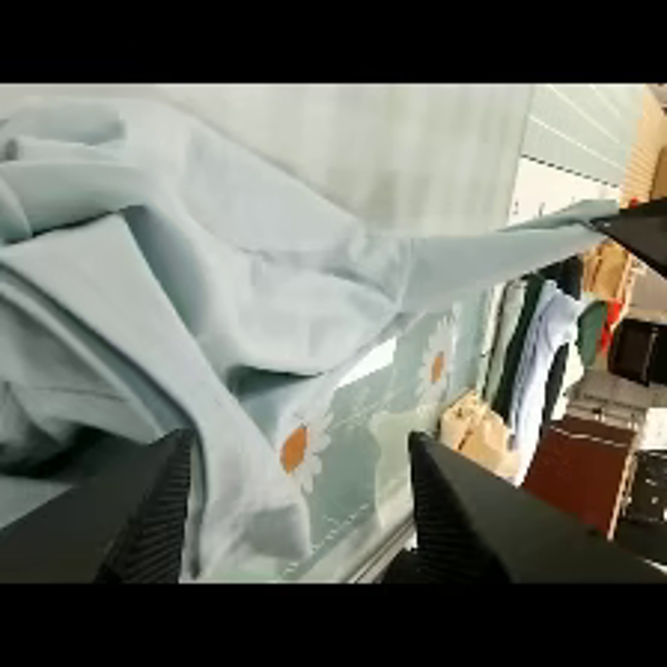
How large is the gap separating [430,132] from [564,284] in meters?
0.67

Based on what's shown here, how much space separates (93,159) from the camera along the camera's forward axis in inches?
12.01

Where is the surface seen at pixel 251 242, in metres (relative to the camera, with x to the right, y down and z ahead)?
(-0.035, -0.061, 0.423)

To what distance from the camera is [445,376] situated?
2.667 feet

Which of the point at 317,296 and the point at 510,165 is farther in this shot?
the point at 510,165

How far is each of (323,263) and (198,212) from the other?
13.4cm

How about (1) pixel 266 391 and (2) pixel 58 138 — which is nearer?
(2) pixel 58 138

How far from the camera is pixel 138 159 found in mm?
327

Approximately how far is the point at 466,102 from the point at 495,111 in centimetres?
9.6

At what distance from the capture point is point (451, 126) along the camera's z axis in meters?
0.66

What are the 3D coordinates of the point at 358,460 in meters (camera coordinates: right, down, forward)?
(0.043, 0.104, 0.649)

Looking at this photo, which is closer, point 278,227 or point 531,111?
point 278,227

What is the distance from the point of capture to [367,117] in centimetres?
51.4

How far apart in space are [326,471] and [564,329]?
0.60 m

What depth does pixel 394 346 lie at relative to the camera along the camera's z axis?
2.161 feet

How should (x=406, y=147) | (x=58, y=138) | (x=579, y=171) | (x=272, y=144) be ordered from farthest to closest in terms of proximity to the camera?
(x=579, y=171) → (x=406, y=147) → (x=272, y=144) → (x=58, y=138)

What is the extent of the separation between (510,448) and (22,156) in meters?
0.86

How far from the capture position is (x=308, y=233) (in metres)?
0.47

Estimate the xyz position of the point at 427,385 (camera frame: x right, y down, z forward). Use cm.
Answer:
(12.4, 4.3, 76.6)

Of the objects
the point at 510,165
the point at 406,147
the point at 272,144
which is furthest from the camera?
the point at 510,165

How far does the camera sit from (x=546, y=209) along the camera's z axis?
1.06 m

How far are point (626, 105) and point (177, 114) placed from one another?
138.0 centimetres

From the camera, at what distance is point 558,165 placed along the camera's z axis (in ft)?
3.49
